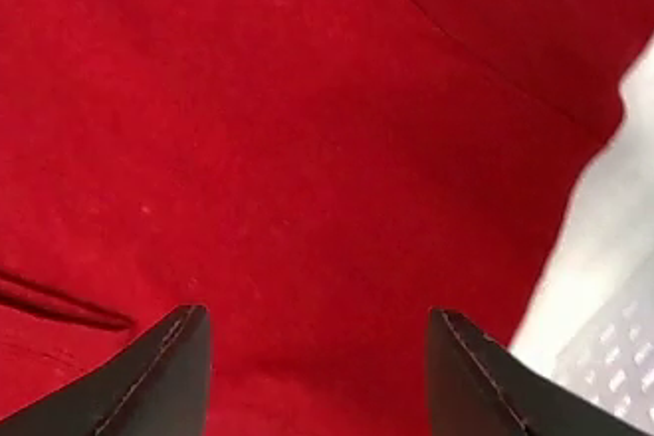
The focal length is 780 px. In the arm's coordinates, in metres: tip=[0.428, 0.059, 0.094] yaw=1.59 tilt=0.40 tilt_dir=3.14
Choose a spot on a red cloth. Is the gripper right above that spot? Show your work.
Red cloth: at (80, 38)
Spot straight below the gripper: (315, 160)
Error right in the image ≈ -0.062 m
Error up in the image ≈ 0.035 m
Image right, in the arm's axes = (cos(yaw), sin(yaw)) = (cos(1.59), sin(1.59)) = (-0.019, 1.000)
Image up, in the arm's axes = (-sin(yaw), cos(yaw)) = (-1.000, -0.019)
Move = error right * image right + error up * image up = -0.062 * (-0.019, 1.000) + 0.035 * (-1.000, -0.019) = (-0.034, -0.063) m
Target = tip + move = (0.428, 0.059) + (-0.034, -0.063) = (0.394, -0.004) m
Length of the move = sqrt((-0.034)^2 + (-0.063)^2) = 0.072 m
Lined up (within 0.02 m)? 0.072 >= 0.02, so no
